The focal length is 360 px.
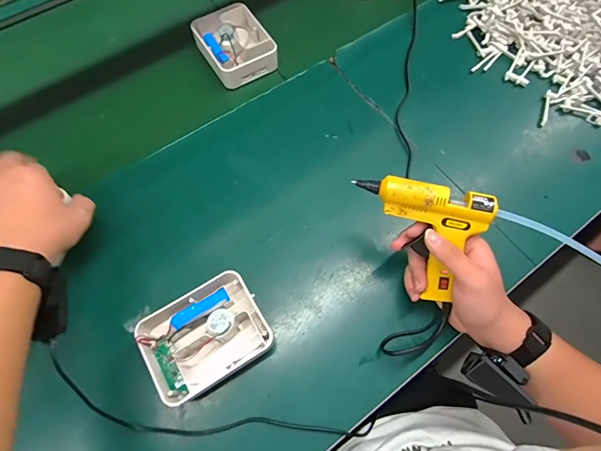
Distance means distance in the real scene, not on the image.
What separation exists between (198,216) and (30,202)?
184 millimetres

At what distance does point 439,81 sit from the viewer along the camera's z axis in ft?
1.895

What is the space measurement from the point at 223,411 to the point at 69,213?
0.879ft

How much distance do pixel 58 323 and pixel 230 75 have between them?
0.412m

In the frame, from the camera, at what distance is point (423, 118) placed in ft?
1.798

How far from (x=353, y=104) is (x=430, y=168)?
0.155 metres

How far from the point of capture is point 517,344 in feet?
1.234

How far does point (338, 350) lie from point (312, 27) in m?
0.644

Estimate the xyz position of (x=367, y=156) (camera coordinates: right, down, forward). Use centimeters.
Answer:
(9.8, -10.0, 52.8)

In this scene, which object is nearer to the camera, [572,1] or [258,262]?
[258,262]

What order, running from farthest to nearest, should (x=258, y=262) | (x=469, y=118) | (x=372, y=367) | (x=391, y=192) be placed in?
1. (x=469, y=118)
2. (x=258, y=262)
3. (x=372, y=367)
4. (x=391, y=192)

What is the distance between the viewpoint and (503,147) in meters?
0.530

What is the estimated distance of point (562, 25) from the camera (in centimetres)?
59.6

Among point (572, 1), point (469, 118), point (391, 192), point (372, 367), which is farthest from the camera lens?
point (572, 1)

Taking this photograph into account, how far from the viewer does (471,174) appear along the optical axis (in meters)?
0.516

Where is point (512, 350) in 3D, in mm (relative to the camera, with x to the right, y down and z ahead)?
(221, 131, 377)

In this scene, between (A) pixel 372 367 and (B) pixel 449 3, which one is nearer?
(A) pixel 372 367

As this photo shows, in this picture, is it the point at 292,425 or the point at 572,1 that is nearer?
the point at 292,425

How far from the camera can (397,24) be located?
0.599 meters

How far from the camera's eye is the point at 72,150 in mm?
543

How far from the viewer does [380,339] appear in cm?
43.2

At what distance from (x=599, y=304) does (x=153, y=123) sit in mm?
1247

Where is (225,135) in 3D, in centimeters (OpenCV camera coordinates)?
(-10.6, -12.8, 51.9)
